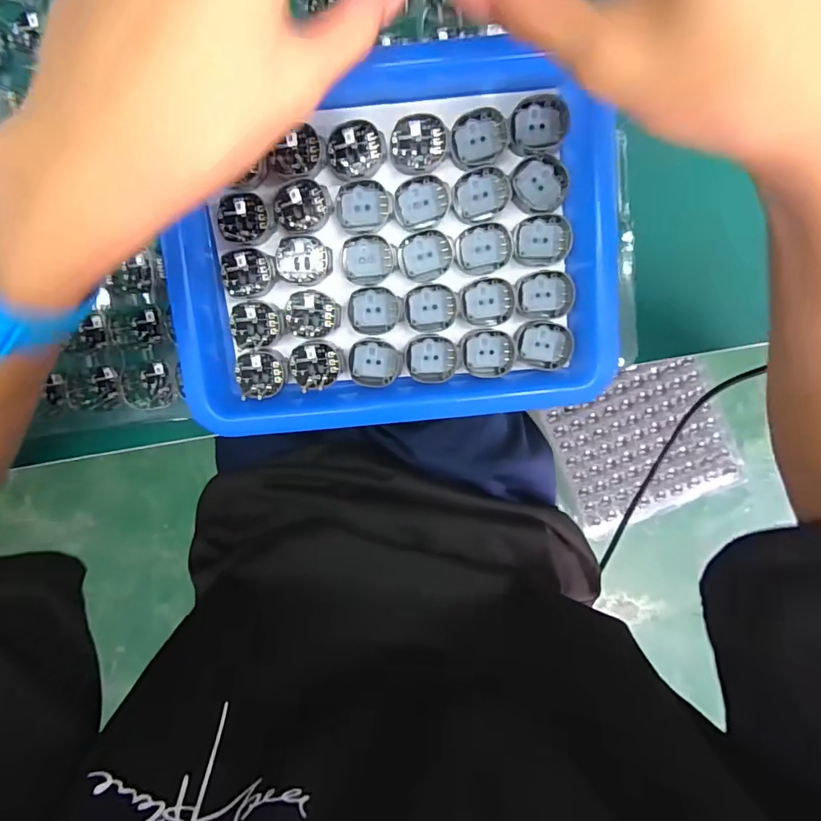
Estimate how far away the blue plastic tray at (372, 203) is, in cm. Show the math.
Edge pixels: (160, 241), (621, 244)
Actual span ≈ 23.5 cm
Span in the image = √((621 − 160)² + (244 − 241)²) = 461 px
Focal length ≈ 470 px
Distance = focal length × actual span ÷ span in the image = 470 × 23.5 ÷ 461 = 24.0 cm
